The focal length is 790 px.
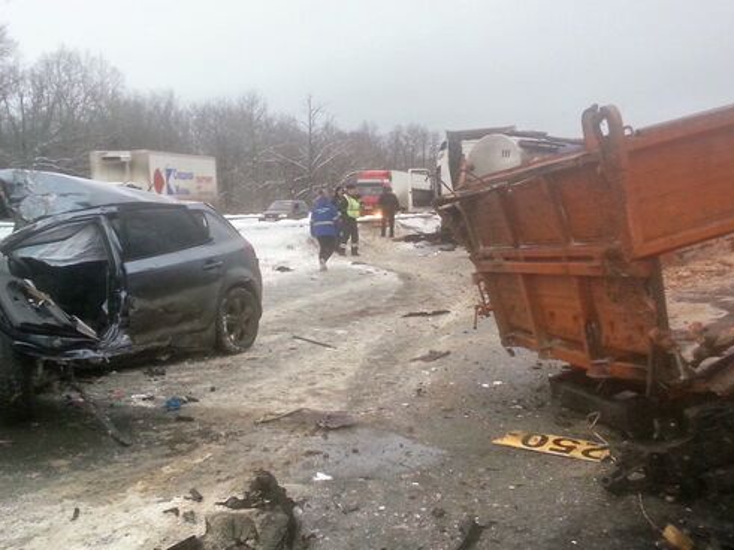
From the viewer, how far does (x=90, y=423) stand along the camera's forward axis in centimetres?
602

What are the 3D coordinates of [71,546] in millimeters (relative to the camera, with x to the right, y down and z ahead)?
(-1453, 1332, 3834)

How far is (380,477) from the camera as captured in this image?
4.78 m

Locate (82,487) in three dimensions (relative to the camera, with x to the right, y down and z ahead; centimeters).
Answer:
(-170, 127, 468)

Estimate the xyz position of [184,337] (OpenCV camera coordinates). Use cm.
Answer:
(-171, 58, 736)

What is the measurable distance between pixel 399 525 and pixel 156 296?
3663 millimetres

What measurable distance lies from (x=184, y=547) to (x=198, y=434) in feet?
7.05

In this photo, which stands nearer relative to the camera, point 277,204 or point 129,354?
point 129,354

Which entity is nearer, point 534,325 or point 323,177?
point 534,325

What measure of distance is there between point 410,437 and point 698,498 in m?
2.09

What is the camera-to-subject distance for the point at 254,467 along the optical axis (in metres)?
4.98

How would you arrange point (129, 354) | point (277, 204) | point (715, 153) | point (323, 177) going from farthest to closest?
point (323, 177), point (277, 204), point (129, 354), point (715, 153)

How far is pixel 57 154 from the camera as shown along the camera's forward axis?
62356mm

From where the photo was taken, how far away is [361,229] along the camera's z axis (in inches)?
1149

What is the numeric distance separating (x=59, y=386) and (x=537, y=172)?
4.21m

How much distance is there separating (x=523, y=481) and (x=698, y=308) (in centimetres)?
198

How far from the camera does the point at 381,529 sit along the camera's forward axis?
401 cm

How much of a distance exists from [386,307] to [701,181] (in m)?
8.34

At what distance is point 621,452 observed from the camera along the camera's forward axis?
4674 mm

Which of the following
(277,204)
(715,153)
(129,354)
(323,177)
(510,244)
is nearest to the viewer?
(715,153)

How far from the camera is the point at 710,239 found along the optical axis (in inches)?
170

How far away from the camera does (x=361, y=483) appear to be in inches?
184

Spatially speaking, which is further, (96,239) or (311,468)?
(96,239)
